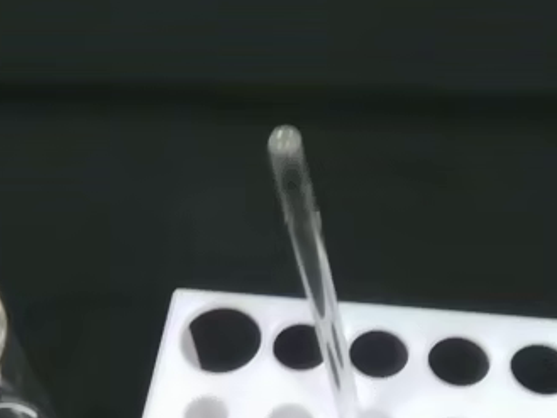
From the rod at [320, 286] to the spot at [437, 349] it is 5 inches.
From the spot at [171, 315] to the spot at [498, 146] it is 9 inches.
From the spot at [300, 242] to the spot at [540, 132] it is 13 inches.
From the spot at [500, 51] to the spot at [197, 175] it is 7 inches.
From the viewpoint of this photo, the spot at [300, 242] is 10 inches away.
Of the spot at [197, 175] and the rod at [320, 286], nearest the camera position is the rod at [320, 286].
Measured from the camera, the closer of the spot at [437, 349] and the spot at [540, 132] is the spot at [437, 349].
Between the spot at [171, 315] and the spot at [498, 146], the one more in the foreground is the spot at [171, 315].
